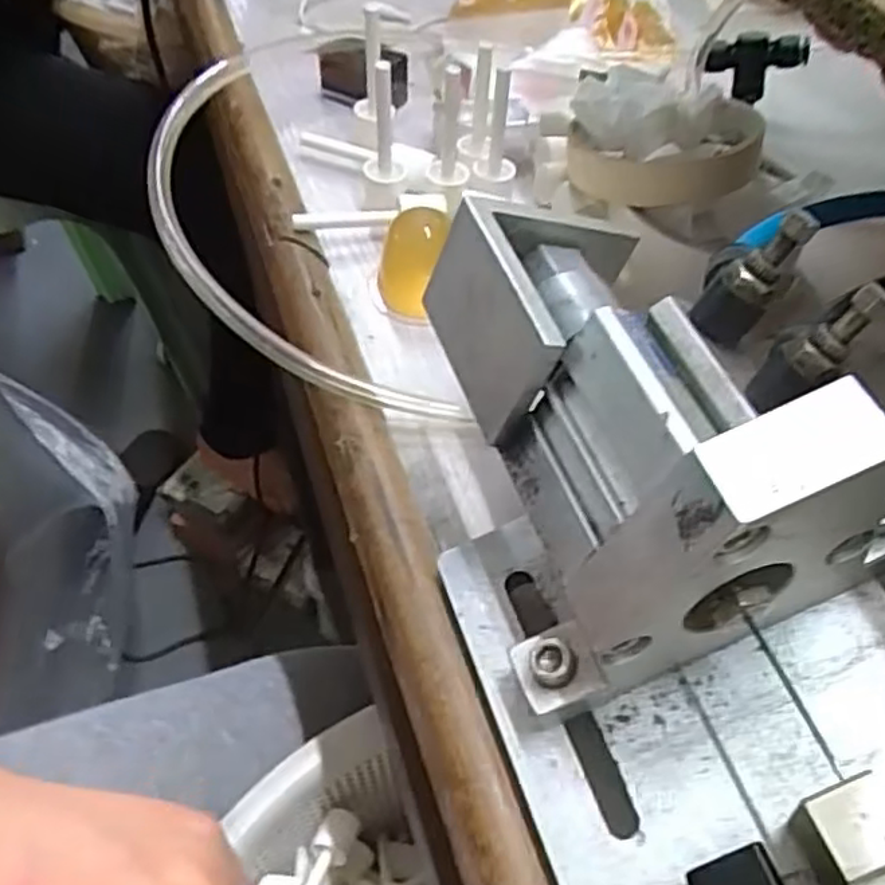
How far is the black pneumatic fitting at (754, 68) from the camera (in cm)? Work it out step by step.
Endpoints: (704, 63), (806, 63)
Actual size ≈ 5.2 cm
Size in the image = 806 − 704 = 102 px
Focal length ≈ 800 px
Distance from the camera = focal length × actual size / size in the image = 800 × 5.2 / 102 = 40.8 cm
